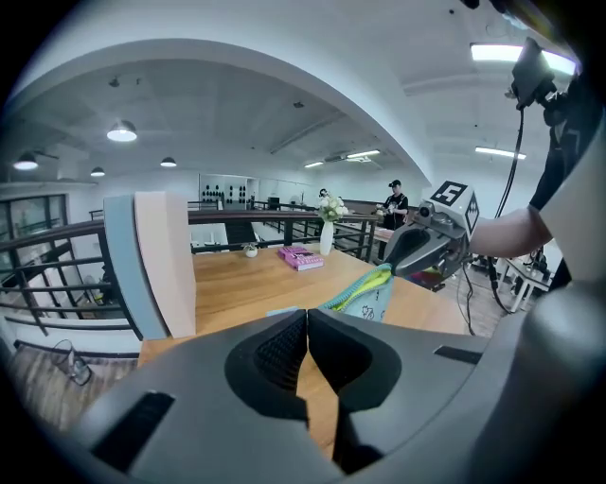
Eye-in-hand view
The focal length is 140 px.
- Given the point at (352, 307) and the point at (215, 151), return the one closer to the camera.
- the point at (352, 307)
- Given the point at (222, 327) and the point at (429, 312), return the one closer to the camera.
- the point at (222, 327)
- Can you tell if the point at (230, 119) is more than 1.2 meters away from the camera?
- yes
- Depth of the point at (267, 115) from the viewer?
- 2.92 meters
- what is distance of the point at (289, 115) to the camera
- 2.93 meters
- how far apart the point at (289, 115) and the point at (215, 151)
- 2.94 meters
